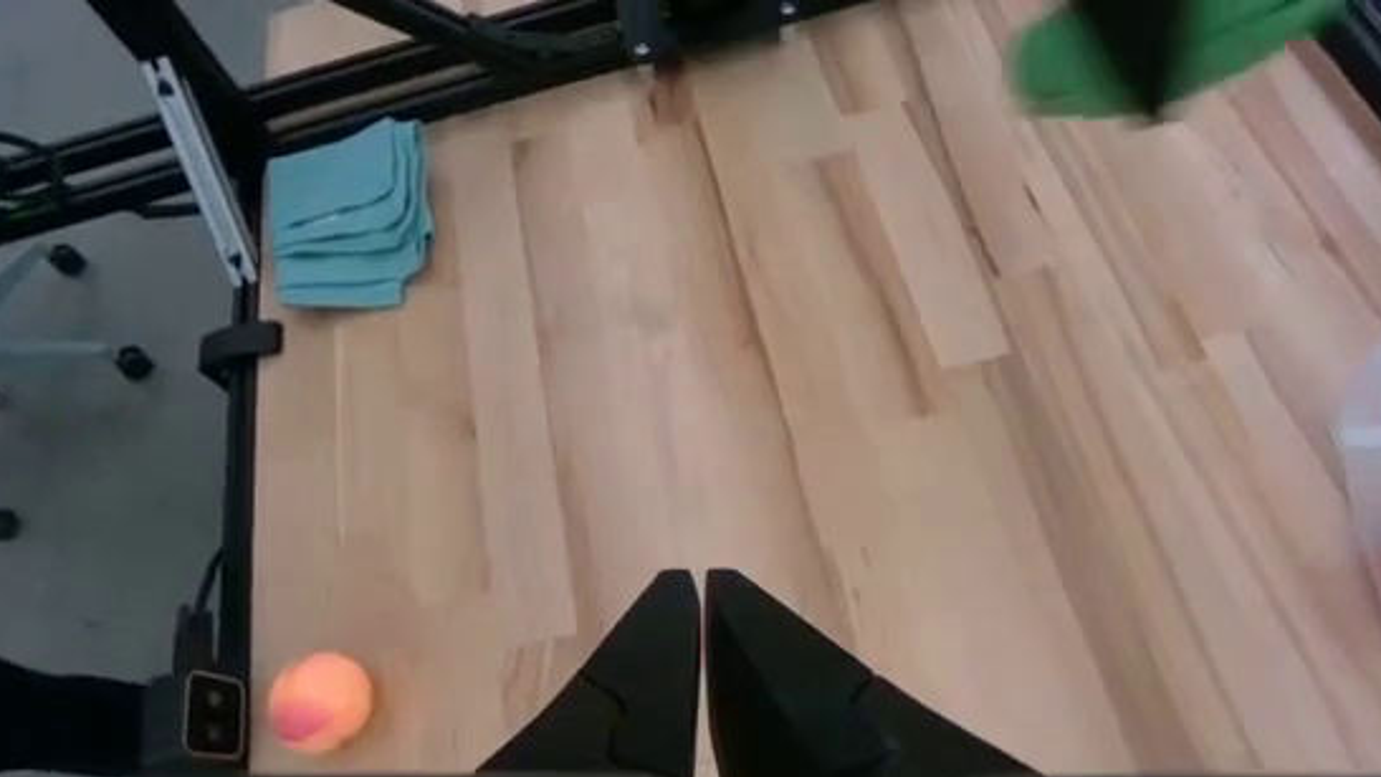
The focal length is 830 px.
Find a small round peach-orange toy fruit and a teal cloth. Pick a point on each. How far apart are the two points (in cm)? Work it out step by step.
Small round peach-orange toy fruit: at (319, 697), depth ≈ 41.8 cm
Teal cloth: at (352, 223), depth ≈ 57.1 cm
Offset across the image ≈ 28.8 cm
Depth offset = 57.1 - 41.8 = 15.3 cm
Total distance = sqrt(offset across the image^2 + depth offset^2) = sqrt(28.8^2 + 15.3^2) = 32.6 cm
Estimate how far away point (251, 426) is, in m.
0.545
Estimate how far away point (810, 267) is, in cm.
52.1
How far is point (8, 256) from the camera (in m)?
1.839
